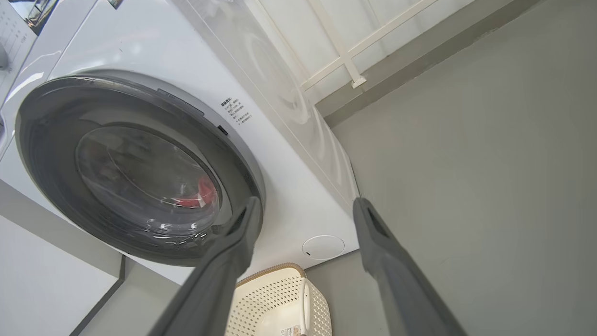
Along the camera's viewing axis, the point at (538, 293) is 36.7 cm out.
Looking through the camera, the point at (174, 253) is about 58.2 cm away.
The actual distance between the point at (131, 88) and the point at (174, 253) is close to 41.6 cm.
